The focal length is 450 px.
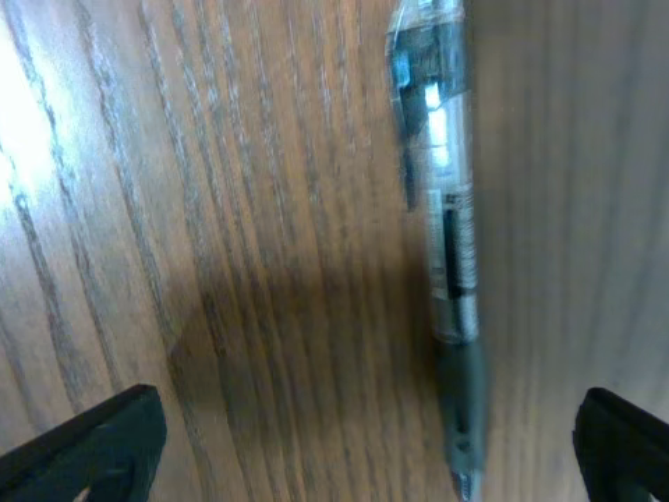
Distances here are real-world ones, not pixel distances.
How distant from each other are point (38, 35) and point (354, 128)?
2.34 inches

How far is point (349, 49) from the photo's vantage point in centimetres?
9.2

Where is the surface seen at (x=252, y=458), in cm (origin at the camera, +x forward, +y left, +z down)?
(11.9, 2.1, 5.4)

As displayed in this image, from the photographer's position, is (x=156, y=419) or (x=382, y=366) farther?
(x=382, y=366)

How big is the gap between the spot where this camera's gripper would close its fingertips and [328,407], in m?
0.026

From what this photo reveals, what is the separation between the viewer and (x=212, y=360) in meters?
0.108

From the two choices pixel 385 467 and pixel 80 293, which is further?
pixel 385 467

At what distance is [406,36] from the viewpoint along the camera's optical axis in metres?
0.090

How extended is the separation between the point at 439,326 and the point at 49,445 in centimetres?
8.0

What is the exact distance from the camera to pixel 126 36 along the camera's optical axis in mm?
85

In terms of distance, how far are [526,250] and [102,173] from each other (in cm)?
9.9

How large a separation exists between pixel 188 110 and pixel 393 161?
44 millimetres

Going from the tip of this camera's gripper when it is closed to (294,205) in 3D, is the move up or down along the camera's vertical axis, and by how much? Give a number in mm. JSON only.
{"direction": "up", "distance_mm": 44}

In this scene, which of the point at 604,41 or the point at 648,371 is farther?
the point at 648,371

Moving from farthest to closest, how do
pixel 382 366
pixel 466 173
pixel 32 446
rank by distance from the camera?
1. pixel 382 366
2. pixel 466 173
3. pixel 32 446

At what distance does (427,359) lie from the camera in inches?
4.70

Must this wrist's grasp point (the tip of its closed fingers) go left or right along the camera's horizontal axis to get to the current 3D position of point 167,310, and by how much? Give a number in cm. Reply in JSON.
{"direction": "left", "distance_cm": 4.3}

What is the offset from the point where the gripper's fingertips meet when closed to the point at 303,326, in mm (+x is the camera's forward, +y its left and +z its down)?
(15, 13, -16)

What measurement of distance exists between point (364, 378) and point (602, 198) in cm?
7.8

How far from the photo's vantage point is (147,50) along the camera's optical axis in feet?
0.283

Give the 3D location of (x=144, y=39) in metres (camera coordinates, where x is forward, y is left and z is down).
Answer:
(0.086, 0.035, -0.039)

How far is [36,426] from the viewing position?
106 millimetres

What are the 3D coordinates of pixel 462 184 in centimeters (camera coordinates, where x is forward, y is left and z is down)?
(9.5, -2.7, -1.4)

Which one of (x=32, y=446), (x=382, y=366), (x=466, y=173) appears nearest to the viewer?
(x=32, y=446)

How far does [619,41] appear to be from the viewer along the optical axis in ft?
0.332

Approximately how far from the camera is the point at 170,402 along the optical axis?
0.361 ft

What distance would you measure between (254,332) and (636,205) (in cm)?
10.5
